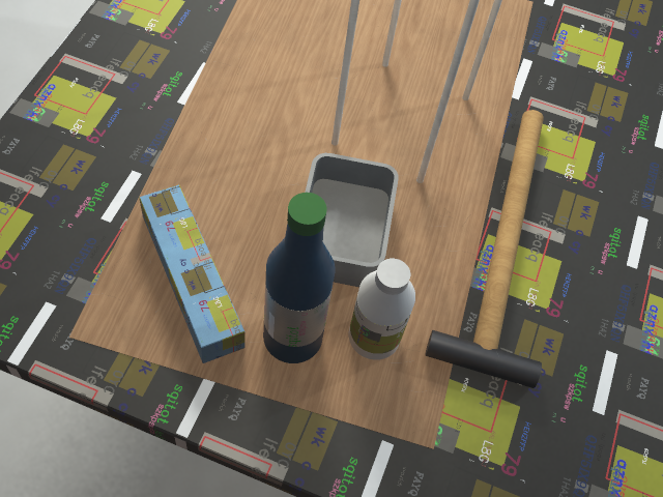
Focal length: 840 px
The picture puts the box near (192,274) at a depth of eighty-two centimetres.
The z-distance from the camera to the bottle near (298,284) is seventy centimetres.
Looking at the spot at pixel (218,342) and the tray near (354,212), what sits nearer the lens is the spot at pixel (218,342).
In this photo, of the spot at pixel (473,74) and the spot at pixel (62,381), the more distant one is the spot at pixel (473,74).
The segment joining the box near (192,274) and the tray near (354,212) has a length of twenty centimetres.
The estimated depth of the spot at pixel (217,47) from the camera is one hundred four centimetres.
